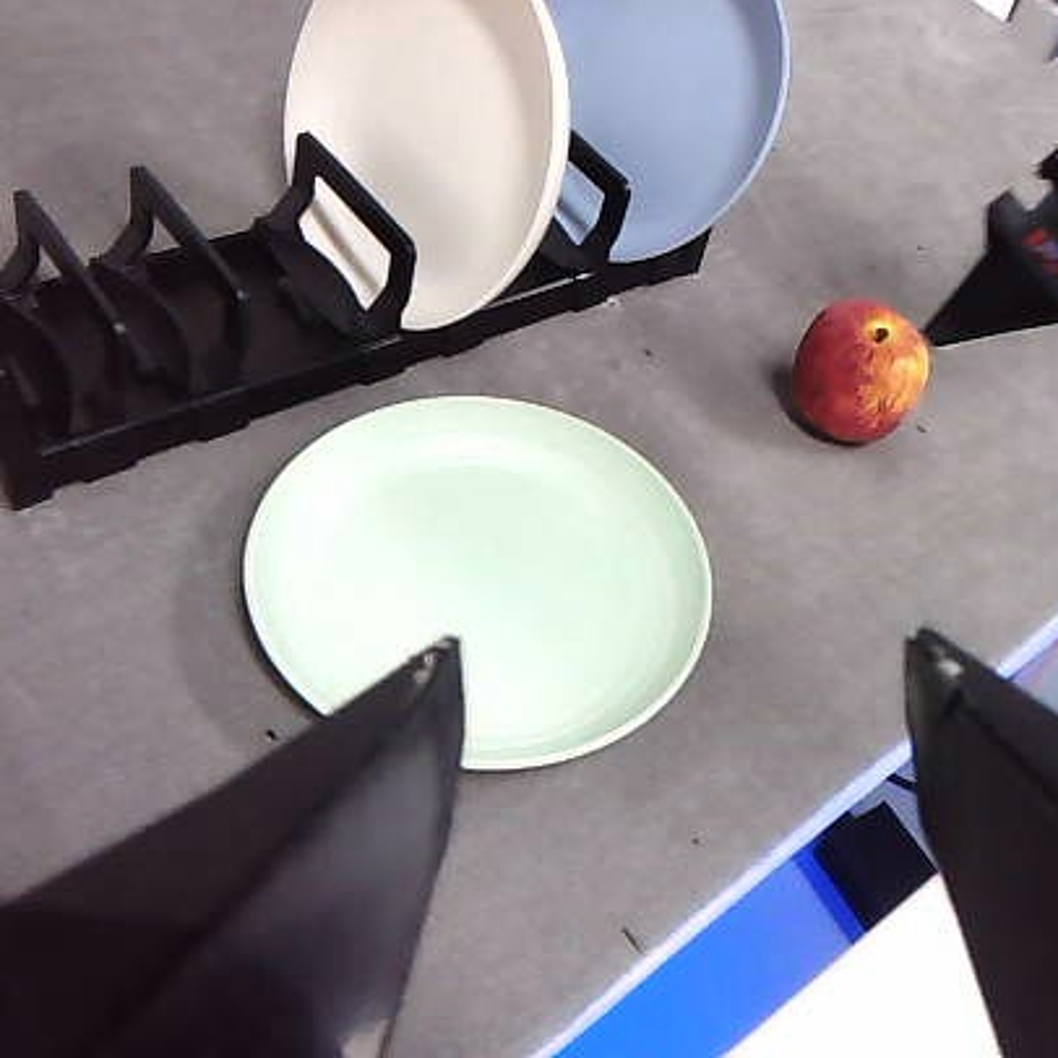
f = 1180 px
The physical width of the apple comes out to 6.8 centimeters.
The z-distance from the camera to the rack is 52.2 centimeters.
